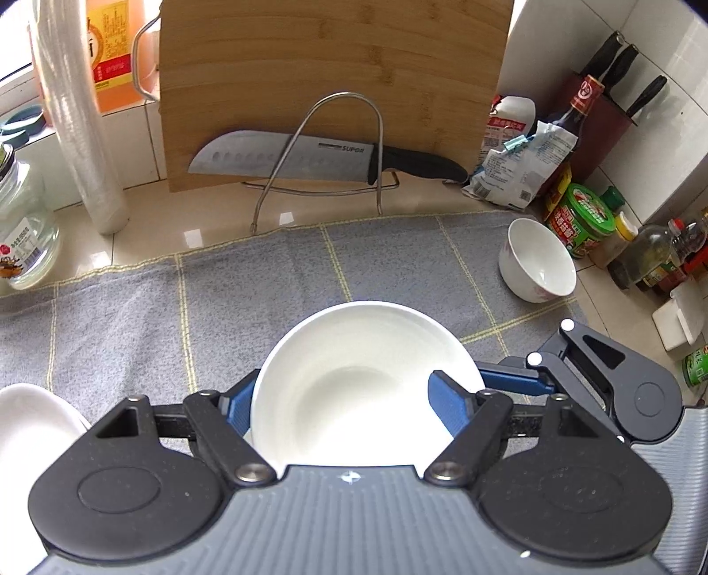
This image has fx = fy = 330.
Which is at less depth: the tabletop near (146, 239) or the dark sauce bottle near (571, 120)?
=> The tabletop.
Give me the range from the camera to the grey checked cloth near (133, 310). In mm, please. A rough figure will do.
=> Around 251 mm.
In terms of distance from the camera, by what margin does the small white bowl near (538, 261) exceed the knife near (310, 159), in mm? A rough figure will do.
=> Around 93 mm.
Could you estimate how far the green-lidded jar near (580, 221) is from the camera, in mm? A rough figure will do.
=> Around 395 mm.
